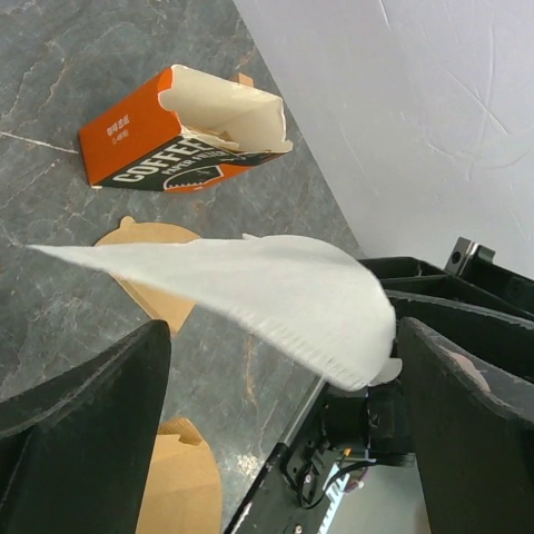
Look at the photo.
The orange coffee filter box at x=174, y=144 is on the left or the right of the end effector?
left
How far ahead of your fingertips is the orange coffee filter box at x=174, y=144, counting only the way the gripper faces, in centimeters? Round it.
22
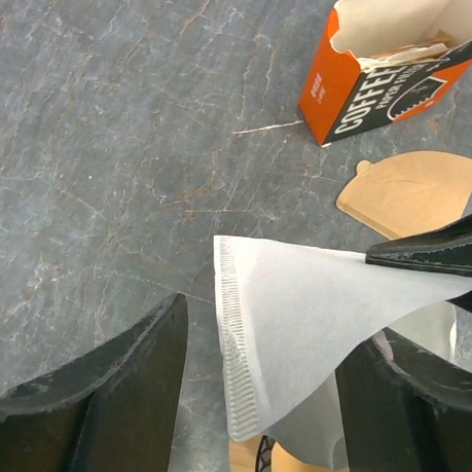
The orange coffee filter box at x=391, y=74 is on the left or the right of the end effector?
right
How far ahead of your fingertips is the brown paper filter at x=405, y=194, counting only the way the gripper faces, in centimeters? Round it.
23
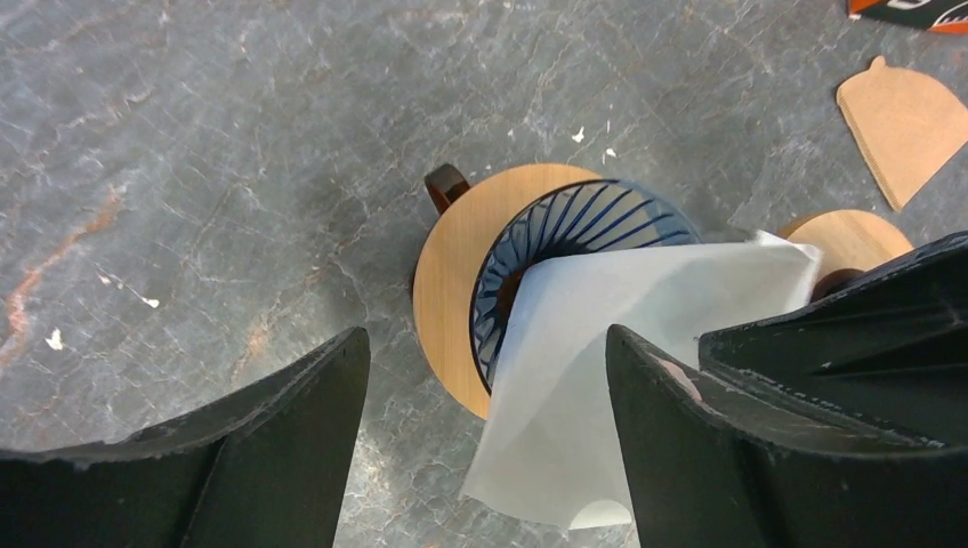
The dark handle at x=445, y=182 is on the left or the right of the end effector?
left
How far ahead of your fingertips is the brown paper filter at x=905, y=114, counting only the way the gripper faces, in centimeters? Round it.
27
